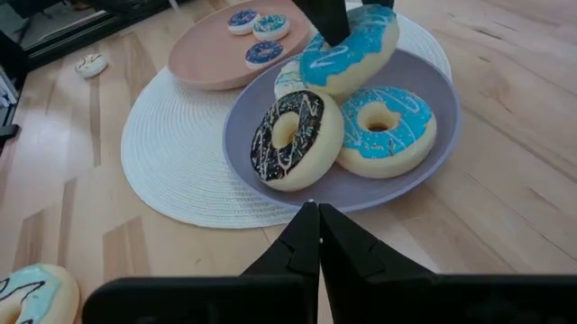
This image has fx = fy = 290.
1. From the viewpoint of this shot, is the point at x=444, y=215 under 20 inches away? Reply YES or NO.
YES.
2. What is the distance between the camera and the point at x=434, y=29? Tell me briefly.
Close to 13.0 inches.
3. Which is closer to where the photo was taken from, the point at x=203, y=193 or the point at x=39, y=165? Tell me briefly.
Closer: the point at x=203, y=193
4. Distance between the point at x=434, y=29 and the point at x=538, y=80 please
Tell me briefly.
I get 4.9 inches.
